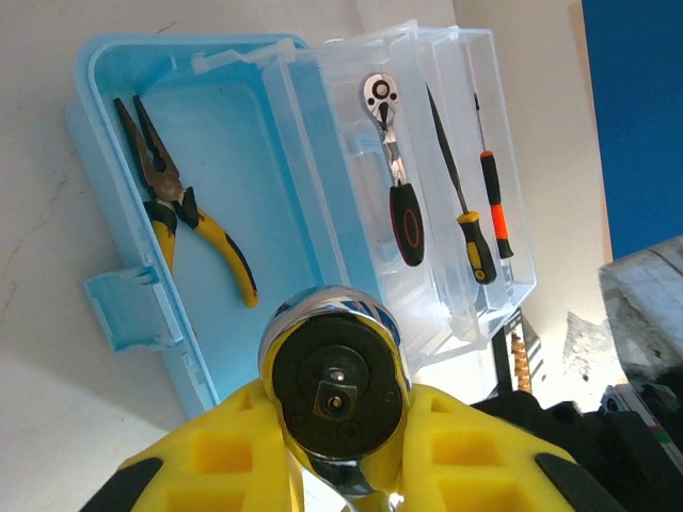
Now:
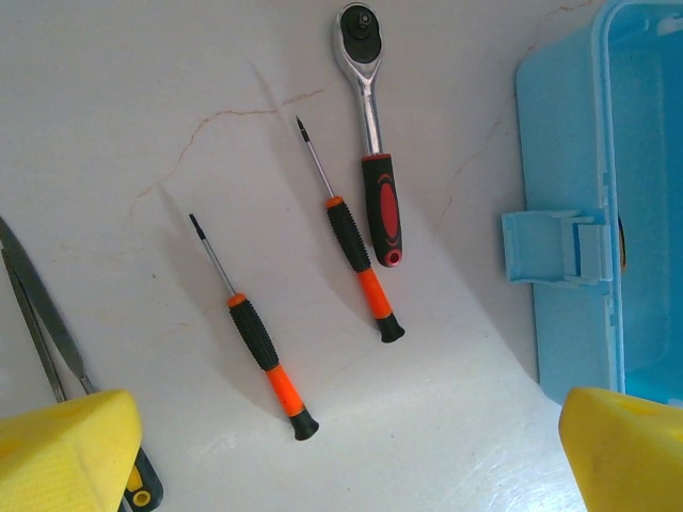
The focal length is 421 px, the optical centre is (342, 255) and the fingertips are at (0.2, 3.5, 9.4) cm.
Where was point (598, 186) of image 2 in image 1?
[136, 243]
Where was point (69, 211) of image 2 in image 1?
out of view
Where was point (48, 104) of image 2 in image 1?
out of view
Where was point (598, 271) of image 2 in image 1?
[166, 332]
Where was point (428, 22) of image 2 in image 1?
out of view
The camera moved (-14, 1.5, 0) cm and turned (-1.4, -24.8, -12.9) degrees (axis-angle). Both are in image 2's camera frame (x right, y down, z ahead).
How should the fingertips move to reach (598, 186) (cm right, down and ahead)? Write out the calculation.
In image 1: (136, 243)
Lens distortion: small
Without the rotation = (136, 243) rotated by (1.4, 24.8, 12.9) degrees = (339, 212)
Disparity in x = 339 - 598 = -259 px
Pixels from centre = 339 - 342 = -3 px
Depth = (focal length * move right - pixels from centre * move ahead) / disparity = (421 * (-14) - (-3) * 0) / (-259) = (-5894 - 0) / (-259) = -5894 / (-259) = 22.8 cm
Right of the camera ≈ 14.1 cm
Down from the camera ≈ -3.8 cm
Offset = (right, down, depth) - fingertips = (14.1, -3.8, 22.8) - (0.2, 3.5, 9.4) = (13.9, -7.3, 13.4) cm
Between the fingers? no
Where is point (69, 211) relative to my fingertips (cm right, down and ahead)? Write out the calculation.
In image 1: out of view, so can't triangulate
Estimated depth ≈ 20.7 cm
Right of the camera ≈ -13.6 cm
Down from the camera ≈ -2.2 cm
Offset = (right, down, depth) - fingertips = (-13.6, -2.2, 20.7) - (0.2, 3.5, 9.4) = (-13.8, -5.7, 11.3) cm
Between the fingers? no
